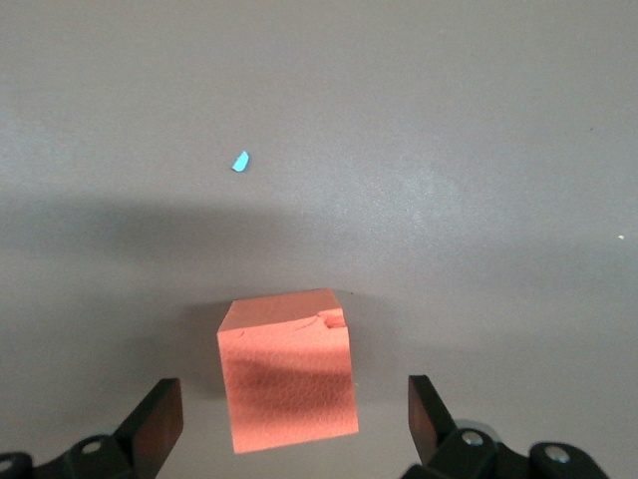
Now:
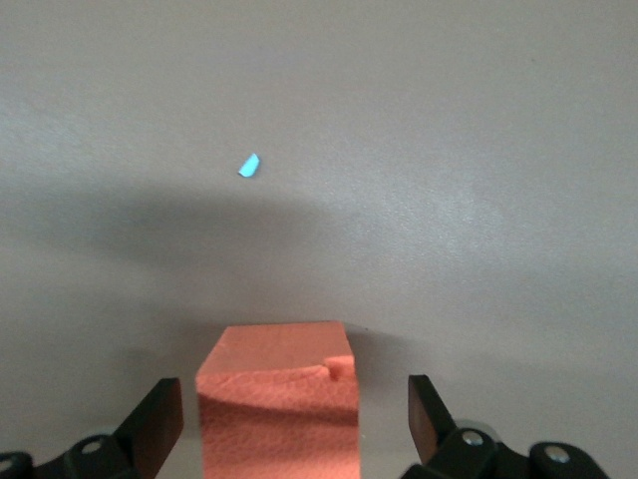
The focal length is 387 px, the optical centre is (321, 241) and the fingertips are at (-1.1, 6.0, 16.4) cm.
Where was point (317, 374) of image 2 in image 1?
[315, 323]
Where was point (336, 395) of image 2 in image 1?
[331, 340]
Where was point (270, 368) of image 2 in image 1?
[277, 322]
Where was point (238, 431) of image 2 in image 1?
[255, 378]
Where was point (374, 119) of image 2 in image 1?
[343, 114]
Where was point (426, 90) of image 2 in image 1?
[385, 86]
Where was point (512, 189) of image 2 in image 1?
[463, 163]
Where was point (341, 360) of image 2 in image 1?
[333, 312]
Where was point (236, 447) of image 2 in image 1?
[255, 395]
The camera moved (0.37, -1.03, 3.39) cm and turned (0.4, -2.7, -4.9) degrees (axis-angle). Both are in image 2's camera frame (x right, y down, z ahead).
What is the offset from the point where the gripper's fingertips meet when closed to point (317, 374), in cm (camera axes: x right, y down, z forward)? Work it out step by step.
In image 1: (315, 323)
Lens distortion: small
With the camera's turn undone = (315, 323) rotated by (-0.4, 2.7, 4.9) degrees = (326, 326)
Shift in y = 326 − 374 = -48 px
Pixels from centre = 326 − 241 = 85 px
Depth = (focal length × move down − pixels from centre × move ahead) ÷ shift = (387 × (-1.03) − 85 × 3.39) ÷ (-48) = (-398.61 − 288.15) ÷ (-48) = -686.76 ÷ (-48) = 14.3 cm
Right of the camera = (x − centre x) × depth ÷ focal length = (317 − 321) × 14.3 ÷ 387 = -0.1 cm
Down from the camera = (y − centre y) × depth ÷ focal length = (374 − 241) × 14.3 ÷ 387 = 4.9 cm
From the fingertips = (right, down, depth) − fingertips = (-0.1, 4.9, 14.3) − (-1.1, 6.0, 16.4) = (1.0, -1.1, -2.1) cm
Would the fingertips close on that exact spot? maybe
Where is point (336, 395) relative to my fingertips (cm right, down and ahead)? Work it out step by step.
In image 1: (331, 340)
Lens distortion: small
With the camera's turn undone = (331, 340) rotated by (-0.4, 2.7, 4.9) degrees = (341, 344)
Shift in y = 344 − 395 = -51 px
Pixels from centre = 344 − 241 = 103 px
Depth = (focal length × move down − pixels from centre × move ahead) ÷ shift = (387 × (-1.03) − 103 × 3.39) ÷ (-51) = (-398.61 − 349.17) ÷ (-51) = -747.78 ÷ (-51) = 14.7 cm
Right of the camera = (x − centre x) × depth ÷ focal length = (336 − 321) × 14.7 ÷ 387 = 0.6 cm
Down from the camera = (y − centre y) × depth ÷ focal length = (395 − 241) × 14.7 ÷ 387 = 5.8 cm
From the fingertips = (right, down, depth) − fingertips = (0.6, 5.8, 14.7) − (-1.1, 6.0, 16.4) = (1.7, -0.2, -1.7) cm
Would the fingertips close on that exact spot? yes
